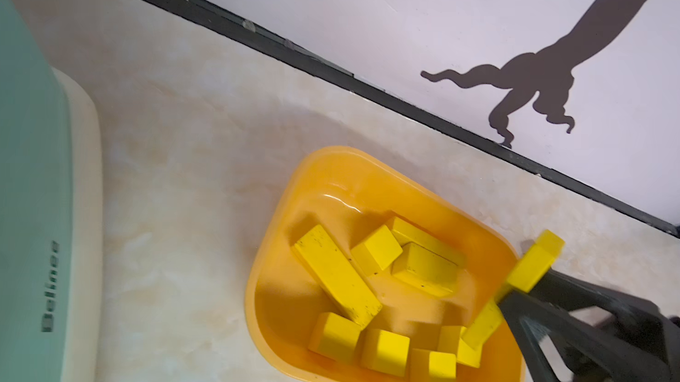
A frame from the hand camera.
the long yellow block at 317,250 aperture needed: 3.1 cm.
the long yellow block at 317,250 depth: 26.1 cm.
range to the orange tub at 345,193: 29.1 cm.
length estimate for the long yellow block at 317,250: 9.0 cm.
